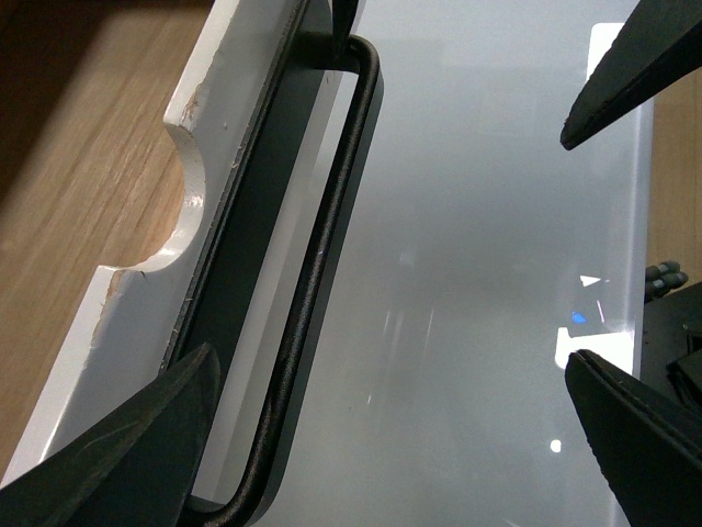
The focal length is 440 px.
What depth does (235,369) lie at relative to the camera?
13.1cm

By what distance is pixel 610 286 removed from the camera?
27.1 centimetres

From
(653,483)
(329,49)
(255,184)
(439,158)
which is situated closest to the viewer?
(653,483)

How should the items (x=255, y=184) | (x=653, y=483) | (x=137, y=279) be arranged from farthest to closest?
(x=255, y=184), (x=137, y=279), (x=653, y=483)

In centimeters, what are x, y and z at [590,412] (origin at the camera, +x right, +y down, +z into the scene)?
(5.1, 3.0, 9.2)

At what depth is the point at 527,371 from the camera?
26.4 cm

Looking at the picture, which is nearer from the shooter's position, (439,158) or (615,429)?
(615,429)

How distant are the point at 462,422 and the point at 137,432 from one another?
0.743 ft

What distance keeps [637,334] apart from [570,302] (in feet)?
0.13

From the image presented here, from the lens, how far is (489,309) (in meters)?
0.28

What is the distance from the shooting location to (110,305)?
0.10 meters

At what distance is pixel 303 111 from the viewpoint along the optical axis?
15.7 cm

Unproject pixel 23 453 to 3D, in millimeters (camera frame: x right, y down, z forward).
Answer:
(-68, 38, 91)

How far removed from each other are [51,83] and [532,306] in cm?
31.4

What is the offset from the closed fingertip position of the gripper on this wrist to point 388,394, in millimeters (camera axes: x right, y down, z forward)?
(15, 58, 177)

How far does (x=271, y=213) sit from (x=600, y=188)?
0.25 meters

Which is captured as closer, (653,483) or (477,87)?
(653,483)

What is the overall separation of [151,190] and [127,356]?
0.12 metres

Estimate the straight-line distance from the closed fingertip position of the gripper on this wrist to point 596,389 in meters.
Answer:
0.04

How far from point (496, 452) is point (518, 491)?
22mm

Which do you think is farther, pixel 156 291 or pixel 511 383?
pixel 511 383

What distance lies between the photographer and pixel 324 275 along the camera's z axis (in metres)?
0.13

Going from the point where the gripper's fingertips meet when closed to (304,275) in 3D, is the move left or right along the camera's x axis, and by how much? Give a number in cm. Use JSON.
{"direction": "left", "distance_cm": 2.2}

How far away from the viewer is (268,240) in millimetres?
146

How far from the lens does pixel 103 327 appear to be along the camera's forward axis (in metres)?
0.10

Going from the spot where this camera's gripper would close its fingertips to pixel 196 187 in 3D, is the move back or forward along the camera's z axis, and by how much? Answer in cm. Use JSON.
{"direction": "forward", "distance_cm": 2.1}

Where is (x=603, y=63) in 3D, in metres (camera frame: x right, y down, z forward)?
(0.065, -0.053, 0.111)
